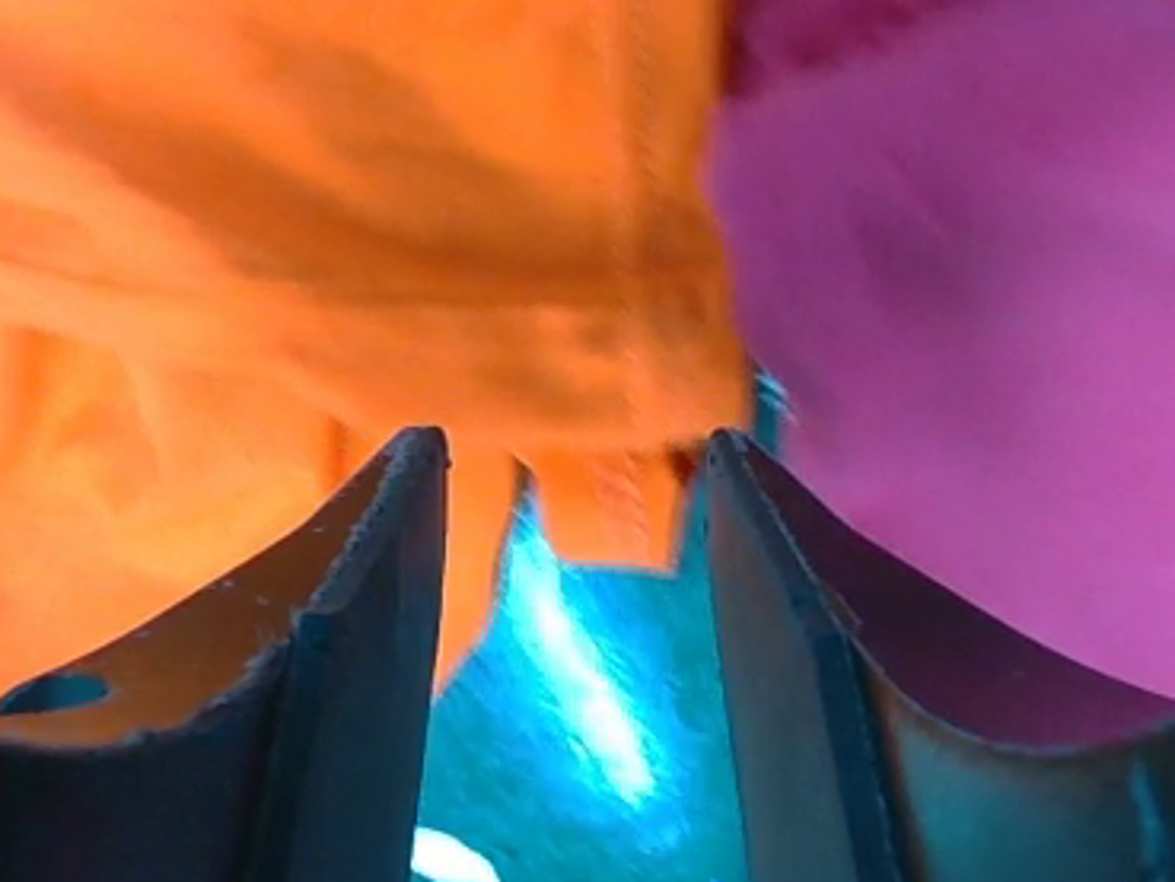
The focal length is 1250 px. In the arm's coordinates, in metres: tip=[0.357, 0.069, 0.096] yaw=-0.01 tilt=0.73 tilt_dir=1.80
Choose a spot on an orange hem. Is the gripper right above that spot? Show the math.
Orange hem: at (603, 447)
Where the gripper would land: (627, 388)
Error right in the picture ≈ -0.005 m
Error up in the picture ≈ -0.011 m
Picture right, in the arm's axes = (cos(yaw), sin(yaw)) = (cos(-0.01), sin(-0.01)) = (1.000, -0.010)
Picture up, in the arm's axes = (-sin(yaw), cos(yaw)) = (0.010, 1.000)
Move = error right × picture right + error up × picture up = -0.005 × (1.000, -0.010) + (-0.011) × (0.010, 1.000) = (-0.005, -0.011) m
Target = tip + move = (0.357, 0.069) + (-0.005, -0.011) = (0.352, 0.058) m
Length of the move = √((-0.005)² + (-0.011)²) = 0.012 m
Lined up (within 0.02 m)? 0.012 < 0.02, so yes
